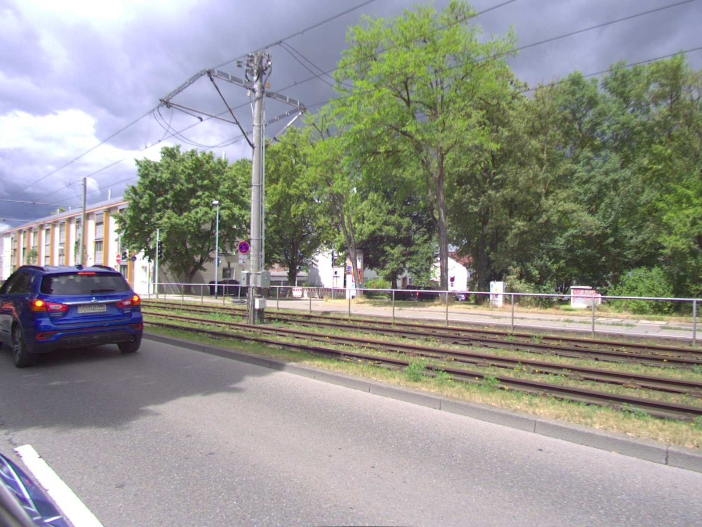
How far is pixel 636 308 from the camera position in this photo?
19.0 m

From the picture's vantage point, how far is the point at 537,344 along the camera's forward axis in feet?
33.5

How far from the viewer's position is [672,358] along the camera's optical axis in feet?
27.8

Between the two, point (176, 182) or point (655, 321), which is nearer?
point (655, 321)

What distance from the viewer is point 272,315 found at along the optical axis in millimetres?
17023

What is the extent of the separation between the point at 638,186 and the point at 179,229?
29698mm

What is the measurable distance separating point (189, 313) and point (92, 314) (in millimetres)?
11909

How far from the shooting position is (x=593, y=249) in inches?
885

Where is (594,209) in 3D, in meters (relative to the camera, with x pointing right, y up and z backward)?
(13.21, 2.84, -23.34)

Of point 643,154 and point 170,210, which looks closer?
point 643,154

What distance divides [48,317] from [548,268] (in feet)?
67.4

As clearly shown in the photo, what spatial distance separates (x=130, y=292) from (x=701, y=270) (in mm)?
19660

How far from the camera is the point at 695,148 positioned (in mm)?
17895

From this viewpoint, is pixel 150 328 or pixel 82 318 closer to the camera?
pixel 82 318

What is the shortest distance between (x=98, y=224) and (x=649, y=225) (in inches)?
1919

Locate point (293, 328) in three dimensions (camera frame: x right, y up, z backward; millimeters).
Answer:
(-1734, -1900, -13246)

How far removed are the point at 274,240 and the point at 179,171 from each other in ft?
81.2

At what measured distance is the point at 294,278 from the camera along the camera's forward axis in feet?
162

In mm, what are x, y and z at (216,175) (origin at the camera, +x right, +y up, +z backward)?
(-11706, 7448, -38515)

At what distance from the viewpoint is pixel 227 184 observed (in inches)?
1470

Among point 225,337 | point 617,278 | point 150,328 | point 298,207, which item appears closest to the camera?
point 150,328

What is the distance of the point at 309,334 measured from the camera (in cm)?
1199

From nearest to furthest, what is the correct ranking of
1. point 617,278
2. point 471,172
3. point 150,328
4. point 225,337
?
point 150,328 < point 225,337 < point 617,278 < point 471,172
